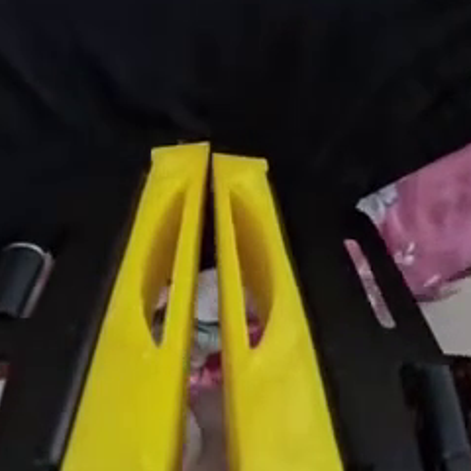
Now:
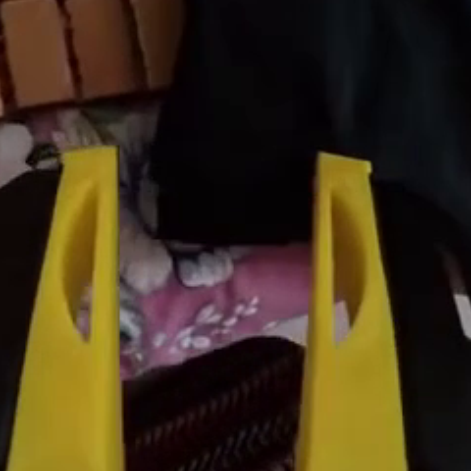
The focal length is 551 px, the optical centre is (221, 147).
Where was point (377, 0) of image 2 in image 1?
out of view
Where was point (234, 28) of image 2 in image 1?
out of view
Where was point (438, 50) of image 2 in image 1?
out of view
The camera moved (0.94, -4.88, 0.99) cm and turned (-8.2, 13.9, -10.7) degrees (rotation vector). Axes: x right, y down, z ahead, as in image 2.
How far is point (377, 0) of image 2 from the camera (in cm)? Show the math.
Same point in image 1: out of view, so can't triangulate
Depth by eye ≈ 25.3 cm
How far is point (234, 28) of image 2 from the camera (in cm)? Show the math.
Same point in image 1: out of view, so can't triangulate
Depth by eye ≈ 22.1 cm
